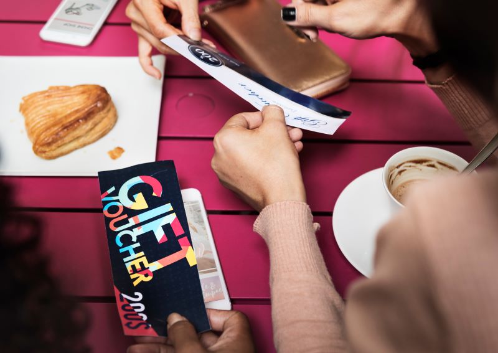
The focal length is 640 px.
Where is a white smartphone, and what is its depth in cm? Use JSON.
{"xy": [205, 252], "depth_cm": 65.3}
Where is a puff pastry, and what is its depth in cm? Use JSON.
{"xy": [66, 118], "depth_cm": 73.1}
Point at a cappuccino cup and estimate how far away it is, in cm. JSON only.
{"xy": [417, 170], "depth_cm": 64.3}
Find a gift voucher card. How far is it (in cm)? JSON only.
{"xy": [260, 88], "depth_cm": 68.4}
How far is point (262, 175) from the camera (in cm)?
62.3
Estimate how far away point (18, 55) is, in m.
0.82
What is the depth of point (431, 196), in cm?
38.2
